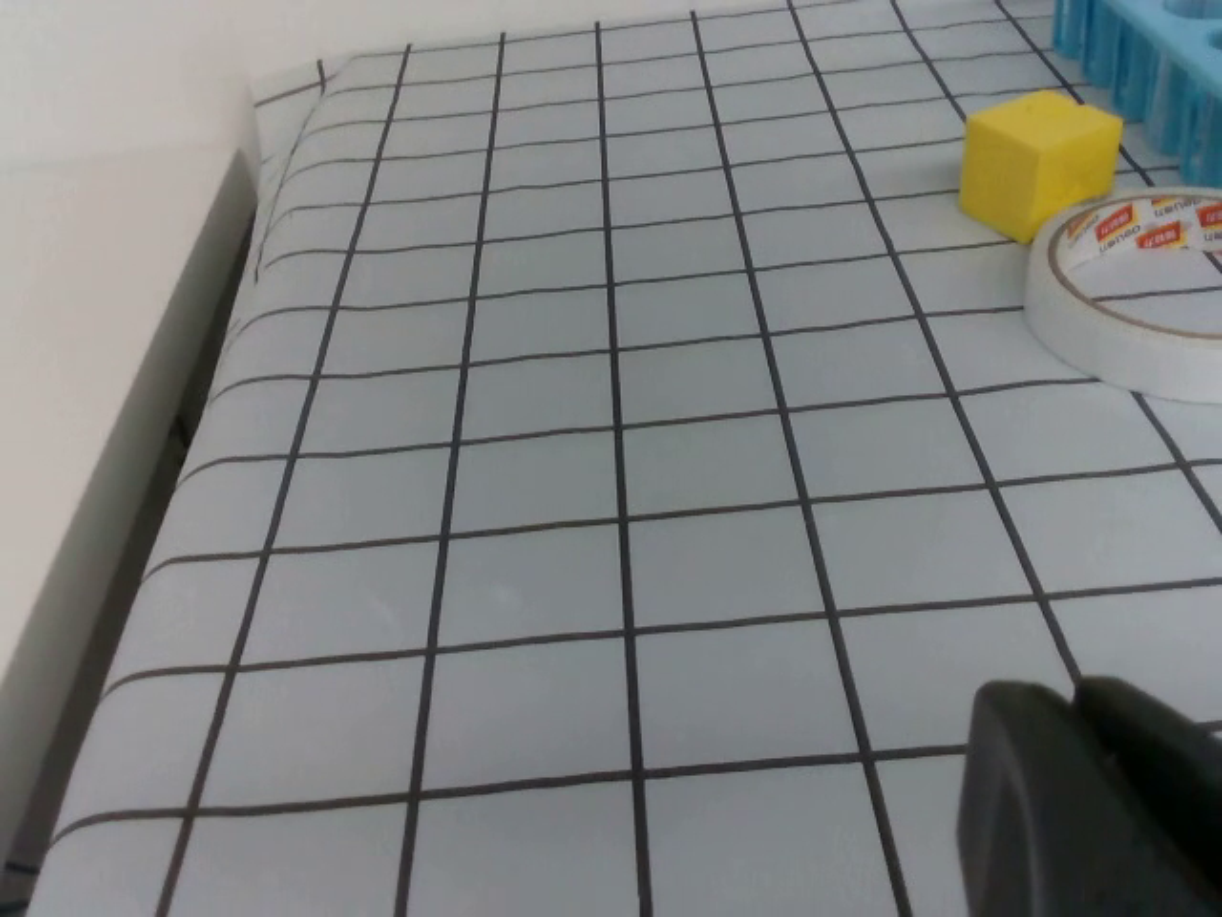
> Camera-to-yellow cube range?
The yellow cube sits about 0.382 m away.
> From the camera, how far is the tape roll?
0.329 m, roughly.
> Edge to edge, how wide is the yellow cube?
Around 0.049 m across.
